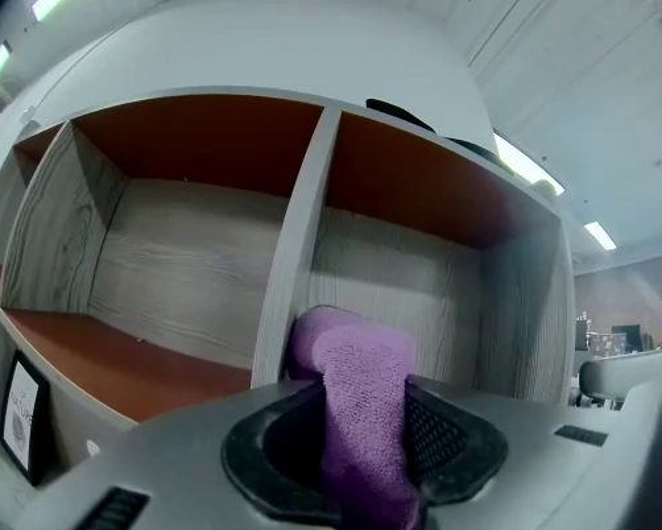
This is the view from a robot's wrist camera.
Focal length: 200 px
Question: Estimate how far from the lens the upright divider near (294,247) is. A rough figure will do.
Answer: It's about 0.09 m away.

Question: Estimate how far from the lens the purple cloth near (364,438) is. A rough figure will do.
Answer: It's about 0.07 m away.

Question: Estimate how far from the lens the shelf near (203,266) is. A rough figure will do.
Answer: It's about 0.21 m away.

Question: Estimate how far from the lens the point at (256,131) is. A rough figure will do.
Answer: It's about 0.14 m away.

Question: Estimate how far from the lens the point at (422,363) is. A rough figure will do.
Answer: It's about 0.21 m away.

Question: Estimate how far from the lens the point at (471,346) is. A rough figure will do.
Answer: It's about 0.22 m away.

